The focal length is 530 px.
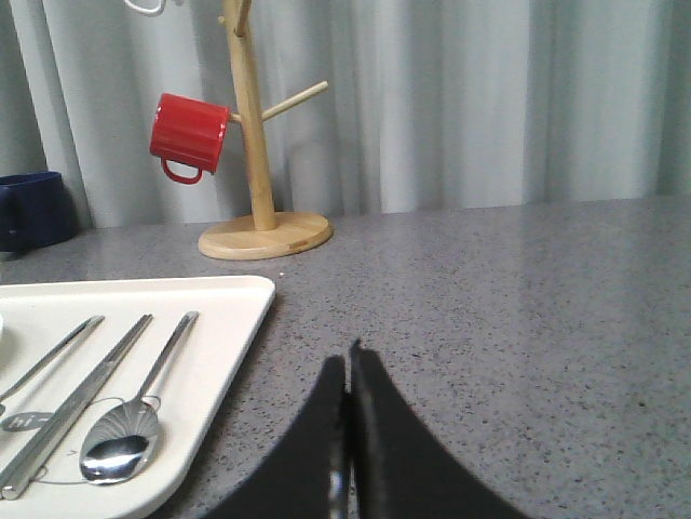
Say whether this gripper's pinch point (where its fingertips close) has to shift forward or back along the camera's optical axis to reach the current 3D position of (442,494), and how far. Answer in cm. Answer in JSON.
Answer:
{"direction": "back", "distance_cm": 5.2}

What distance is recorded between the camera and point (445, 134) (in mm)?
652

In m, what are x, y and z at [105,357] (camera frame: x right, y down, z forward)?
(-0.160, 0.074, 0.362)

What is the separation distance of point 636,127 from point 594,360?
1.355 feet

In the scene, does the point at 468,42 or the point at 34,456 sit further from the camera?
the point at 468,42

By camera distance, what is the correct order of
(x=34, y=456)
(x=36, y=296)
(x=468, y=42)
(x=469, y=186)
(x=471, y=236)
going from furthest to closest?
(x=469, y=186), (x=468, y=42), (x=471, y=236), (x=36, y=296), (x=34, y=456)

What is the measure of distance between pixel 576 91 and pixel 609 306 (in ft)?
1.106

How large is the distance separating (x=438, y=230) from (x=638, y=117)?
27.1cm

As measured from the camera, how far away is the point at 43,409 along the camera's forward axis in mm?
316

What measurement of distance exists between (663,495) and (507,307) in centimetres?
18.5

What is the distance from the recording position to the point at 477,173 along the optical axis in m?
0.661

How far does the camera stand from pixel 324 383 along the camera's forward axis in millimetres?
98

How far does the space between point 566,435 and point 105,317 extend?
34.4 centimetres

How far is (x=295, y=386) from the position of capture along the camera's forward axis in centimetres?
32.0

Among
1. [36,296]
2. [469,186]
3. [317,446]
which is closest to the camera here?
[317,446]

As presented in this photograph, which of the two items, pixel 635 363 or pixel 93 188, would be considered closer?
pixel 635 363

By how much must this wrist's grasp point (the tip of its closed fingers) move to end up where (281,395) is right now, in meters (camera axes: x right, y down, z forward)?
(-0.039, 0.055, 0.196)

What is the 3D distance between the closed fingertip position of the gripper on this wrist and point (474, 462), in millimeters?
161

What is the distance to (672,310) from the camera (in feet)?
1.225

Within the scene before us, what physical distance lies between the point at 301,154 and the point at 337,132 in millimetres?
52

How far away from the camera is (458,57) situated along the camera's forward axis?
2.031 ft

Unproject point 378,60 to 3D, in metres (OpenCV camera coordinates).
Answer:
(0.041, -0.212, 0.607)

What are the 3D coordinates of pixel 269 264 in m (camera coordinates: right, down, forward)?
(-0.071, 0.017, 0.522)

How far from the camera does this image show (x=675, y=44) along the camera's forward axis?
60.1 cm

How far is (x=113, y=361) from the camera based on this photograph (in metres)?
0.355

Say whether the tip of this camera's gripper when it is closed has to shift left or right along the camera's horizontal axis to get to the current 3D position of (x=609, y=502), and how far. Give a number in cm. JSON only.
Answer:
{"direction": "right", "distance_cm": 10.8}

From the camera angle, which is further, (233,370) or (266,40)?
(266,40)
